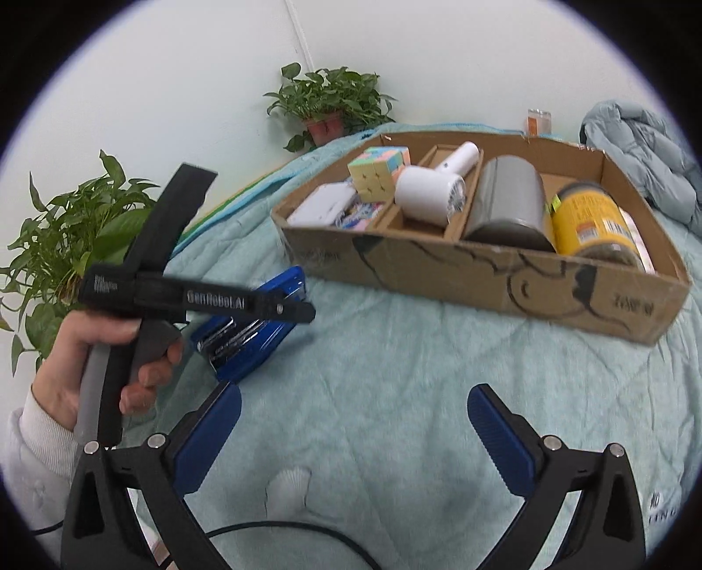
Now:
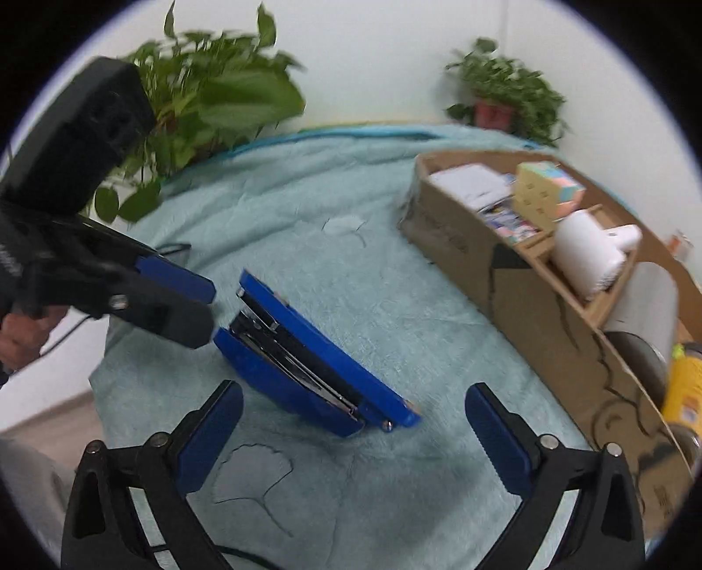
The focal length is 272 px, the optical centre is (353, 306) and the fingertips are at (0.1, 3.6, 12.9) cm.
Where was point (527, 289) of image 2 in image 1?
[391, 253]
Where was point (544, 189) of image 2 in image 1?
[375, 171]
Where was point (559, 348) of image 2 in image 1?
[446, 273]
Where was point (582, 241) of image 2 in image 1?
[419, 189]
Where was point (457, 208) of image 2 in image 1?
[314, 232]
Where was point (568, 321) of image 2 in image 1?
[432, 252]
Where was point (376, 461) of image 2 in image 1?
[363, 431]
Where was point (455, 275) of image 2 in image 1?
[345, 277]
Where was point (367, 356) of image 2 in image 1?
[313, 367]
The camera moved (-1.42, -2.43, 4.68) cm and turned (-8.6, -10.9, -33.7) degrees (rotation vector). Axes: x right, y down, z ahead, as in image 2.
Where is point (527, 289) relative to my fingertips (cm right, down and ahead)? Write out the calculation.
Match in image 1: (391, 253)
Lens distortion: too large to triangulate
Depth by eye: about 13.8 cm
Right of the camera: about 10.4 cm
Down from the camera: about -1.0 cm
From the fingertips = (right, down, depth) - fingertips = (10.4, -1.0, 13.8) - (0.1, 3.6, 12.9) = (10.3, -4.6, 0.9) cm
Between the fingers? no
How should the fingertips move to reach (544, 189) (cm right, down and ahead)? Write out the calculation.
Match in image 1: (375, 171)
Lens distortion: too large to triangulate
Depth by eye: about 18.4 cm
Right of the camera: about 17.4 cm
Down from the camera: about -10.7 cm
From the fingertips = (right, down, depth) - fingertips = (17.4, -10.7, 18.4) - (0.1, 3.6, 12.9) = (17.3, -14.3, 5.5) cm
Between the fingers? no
